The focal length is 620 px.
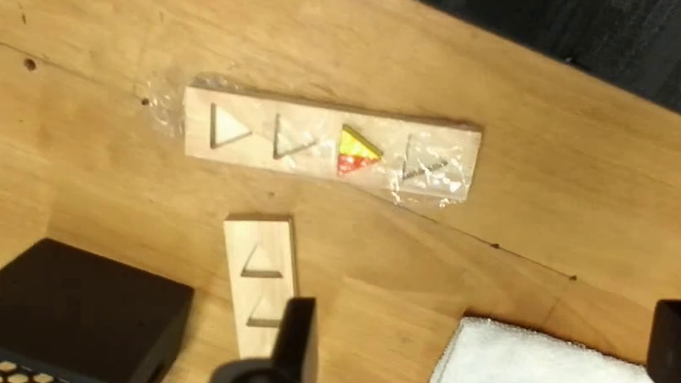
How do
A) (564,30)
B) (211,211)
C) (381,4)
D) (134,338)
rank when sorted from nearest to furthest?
(381,4) < (134,338) < (211,211) < (564,30)

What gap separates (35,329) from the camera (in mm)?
438

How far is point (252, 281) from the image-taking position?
512mm

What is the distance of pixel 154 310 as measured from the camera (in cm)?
49.8

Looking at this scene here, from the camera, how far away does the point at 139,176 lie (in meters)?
0.507

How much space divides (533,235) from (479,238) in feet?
0.136

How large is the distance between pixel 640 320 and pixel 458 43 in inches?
10.53

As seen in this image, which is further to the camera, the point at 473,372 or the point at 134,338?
the point at 473,372

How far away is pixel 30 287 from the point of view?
0.477m

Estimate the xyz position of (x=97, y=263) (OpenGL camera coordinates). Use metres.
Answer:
(-0.203, -0.061, -0.528)

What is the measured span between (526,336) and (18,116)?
43.9 cm

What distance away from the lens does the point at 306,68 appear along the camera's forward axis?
45.6cm

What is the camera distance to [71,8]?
466 mm

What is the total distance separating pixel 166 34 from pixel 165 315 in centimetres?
21.5

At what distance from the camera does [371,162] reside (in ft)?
1.464

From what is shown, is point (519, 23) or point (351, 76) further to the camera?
point (519, 23)

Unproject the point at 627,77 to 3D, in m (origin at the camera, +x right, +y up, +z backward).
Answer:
(0.589, 0.233, -1.271)

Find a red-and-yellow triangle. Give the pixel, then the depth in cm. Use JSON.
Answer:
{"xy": [357, 153], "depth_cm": 44.4}
